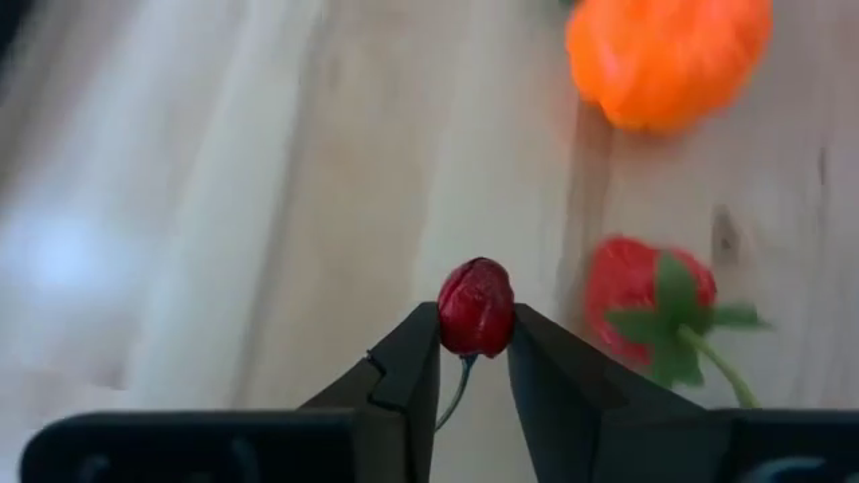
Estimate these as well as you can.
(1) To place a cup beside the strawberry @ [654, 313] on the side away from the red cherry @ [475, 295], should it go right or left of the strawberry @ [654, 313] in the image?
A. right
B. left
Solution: A
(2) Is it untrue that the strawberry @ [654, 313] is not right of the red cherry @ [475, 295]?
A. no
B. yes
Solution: B
